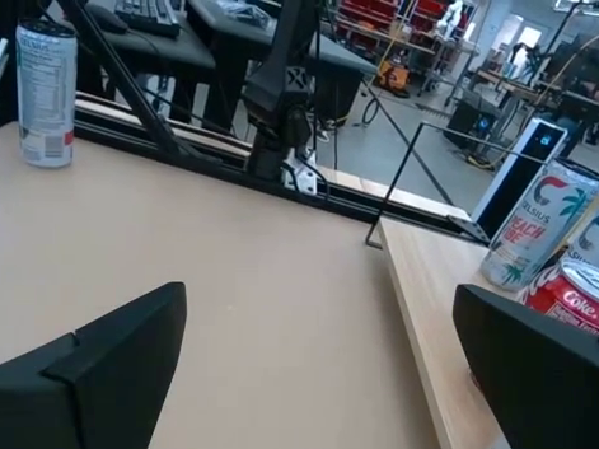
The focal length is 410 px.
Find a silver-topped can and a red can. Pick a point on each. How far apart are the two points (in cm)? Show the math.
Silver-topped can: pixel (556, 199), depth ≈ 43.2 cm
Red can: pixel (574, 291), depth ≈ 27.4 cm
Difference across the image ≈ 11.9 cm
Depth difference = 43.2 − 27.4 = 15.8 cm
Straight-line distance = √(difference across the image² + depth difference²) = √(11.9² + 15.8²) = 19.8 cm
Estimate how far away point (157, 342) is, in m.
0.09
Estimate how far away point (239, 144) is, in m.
0.71
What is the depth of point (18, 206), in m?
0.43
